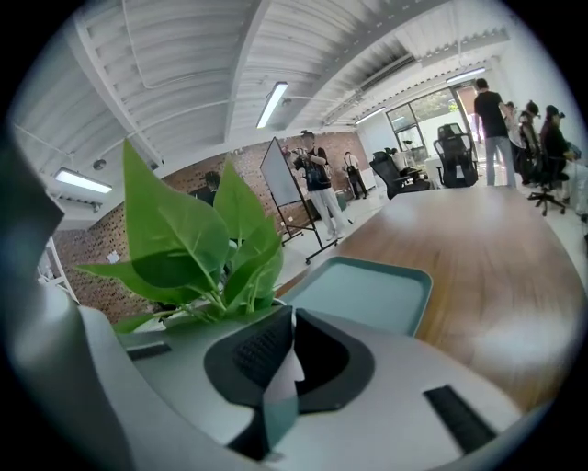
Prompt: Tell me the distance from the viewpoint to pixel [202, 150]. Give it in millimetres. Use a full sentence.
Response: The camera sees pixel [202, 150] at a depth of 2491 mm.

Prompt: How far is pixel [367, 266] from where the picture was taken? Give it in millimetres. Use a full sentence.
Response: The camera sees pixel [367, 266] at a depth of 289 mm.

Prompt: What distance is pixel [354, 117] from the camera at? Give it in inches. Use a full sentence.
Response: The distance from the camera to pixel [354, 117] is 156.2 in.

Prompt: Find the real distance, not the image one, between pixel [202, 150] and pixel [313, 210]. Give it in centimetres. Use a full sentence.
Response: The real-world distance between pixel [202, 150] and pixel [313, 210] is approximately 309.4 cm.

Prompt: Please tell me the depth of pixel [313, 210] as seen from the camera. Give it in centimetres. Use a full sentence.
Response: Pixel [313, 210] lies at roughly 372.1 cm from the camera.

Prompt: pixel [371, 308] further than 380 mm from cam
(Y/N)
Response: N.

